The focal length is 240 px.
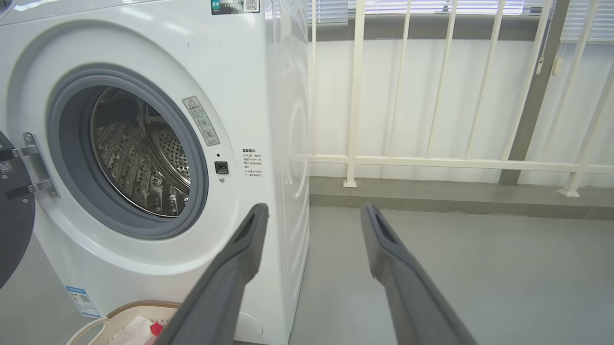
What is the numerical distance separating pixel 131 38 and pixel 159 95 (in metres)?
0.083

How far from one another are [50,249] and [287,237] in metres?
0.543

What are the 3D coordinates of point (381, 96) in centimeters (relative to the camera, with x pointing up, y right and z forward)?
(34.8, 37.2, 110.2)

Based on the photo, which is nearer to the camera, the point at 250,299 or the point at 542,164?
the point at 250,299

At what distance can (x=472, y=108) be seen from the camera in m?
1.073

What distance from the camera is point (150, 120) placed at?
0.674 m

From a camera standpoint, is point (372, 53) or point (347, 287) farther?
point (372, 53)

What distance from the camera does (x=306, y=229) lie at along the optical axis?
0.761 metres

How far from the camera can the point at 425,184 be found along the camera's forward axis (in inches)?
48.07

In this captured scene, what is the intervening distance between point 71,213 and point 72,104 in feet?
0.773

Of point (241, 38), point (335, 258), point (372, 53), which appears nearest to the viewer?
point (241, 38)

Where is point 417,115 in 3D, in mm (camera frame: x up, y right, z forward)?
(259, 550, 1111)

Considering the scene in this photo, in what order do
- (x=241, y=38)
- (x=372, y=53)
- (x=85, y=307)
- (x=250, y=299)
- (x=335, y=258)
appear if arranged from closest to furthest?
(x=241, y=38) → (x=250, y=299) → (x=85, y=307) → (x=335, y=258) → (x=372, y=53)

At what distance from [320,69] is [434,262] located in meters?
0.915

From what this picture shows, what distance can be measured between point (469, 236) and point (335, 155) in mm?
644

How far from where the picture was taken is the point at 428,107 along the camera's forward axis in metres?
1.091

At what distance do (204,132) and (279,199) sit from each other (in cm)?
16.2

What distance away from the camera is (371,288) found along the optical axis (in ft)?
2.214

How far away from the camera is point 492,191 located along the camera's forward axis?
1118 millimetres

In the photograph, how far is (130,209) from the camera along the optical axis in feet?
1.686

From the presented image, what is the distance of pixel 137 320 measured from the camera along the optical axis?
1.624 feet

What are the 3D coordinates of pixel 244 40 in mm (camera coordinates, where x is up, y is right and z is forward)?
(170, -74, 306)

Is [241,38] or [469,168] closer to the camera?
[241,38]
